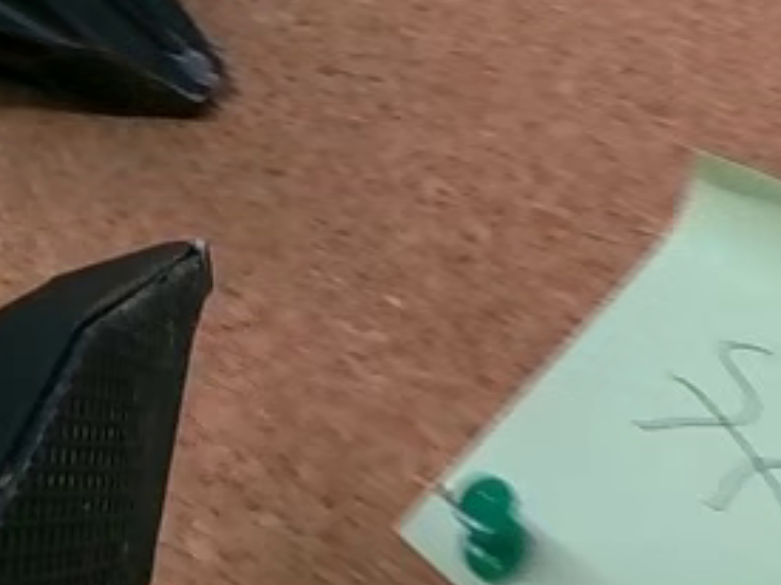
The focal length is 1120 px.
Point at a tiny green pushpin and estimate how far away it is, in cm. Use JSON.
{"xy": [487, 501], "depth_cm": 12.7}
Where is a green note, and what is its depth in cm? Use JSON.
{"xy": [739, 469], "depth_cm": 13.8}
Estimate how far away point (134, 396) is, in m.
0.08
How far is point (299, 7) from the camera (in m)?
0.20
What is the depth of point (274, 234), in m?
0.16
